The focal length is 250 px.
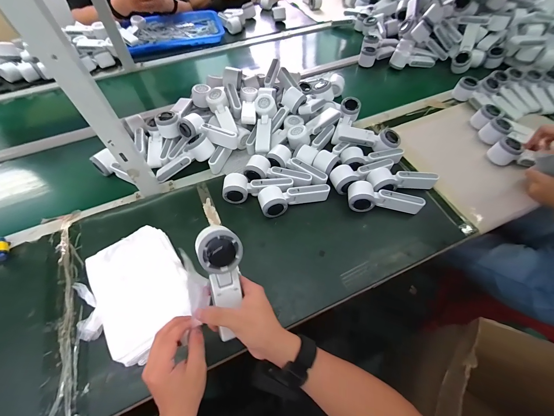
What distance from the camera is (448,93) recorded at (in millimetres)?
837

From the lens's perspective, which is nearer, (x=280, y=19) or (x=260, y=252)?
(x=260, y=252)

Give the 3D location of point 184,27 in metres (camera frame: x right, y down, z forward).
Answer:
(-0.426, -0.832, 1.168)

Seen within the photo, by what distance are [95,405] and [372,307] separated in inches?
41.62

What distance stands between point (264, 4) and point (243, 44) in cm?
38.3

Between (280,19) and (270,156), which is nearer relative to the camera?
(270,156)

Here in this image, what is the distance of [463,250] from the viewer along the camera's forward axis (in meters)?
0.767

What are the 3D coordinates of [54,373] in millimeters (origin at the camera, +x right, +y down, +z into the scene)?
(-384, 285, 437)

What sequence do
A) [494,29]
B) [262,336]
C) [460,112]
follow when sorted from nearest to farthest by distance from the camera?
[262,336] → [460,112] → [494,29]

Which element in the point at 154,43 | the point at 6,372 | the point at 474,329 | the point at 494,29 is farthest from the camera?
the point at 154,43

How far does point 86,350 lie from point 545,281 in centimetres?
104.5

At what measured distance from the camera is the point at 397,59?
0.931m

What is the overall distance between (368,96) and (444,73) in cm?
29.2

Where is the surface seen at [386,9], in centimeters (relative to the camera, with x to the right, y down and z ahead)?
(47.9, -86.8, 110.8)

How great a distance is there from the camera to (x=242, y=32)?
3.856 ft

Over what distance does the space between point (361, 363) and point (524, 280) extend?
74.0 cm

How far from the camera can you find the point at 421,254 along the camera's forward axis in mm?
535

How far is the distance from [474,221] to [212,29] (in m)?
1.314

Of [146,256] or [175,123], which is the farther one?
[175,123]

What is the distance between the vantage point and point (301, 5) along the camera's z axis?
4.441 ft

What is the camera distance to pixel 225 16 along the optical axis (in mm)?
1176

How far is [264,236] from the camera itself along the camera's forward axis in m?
0.564

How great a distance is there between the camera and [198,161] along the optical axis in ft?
2.163
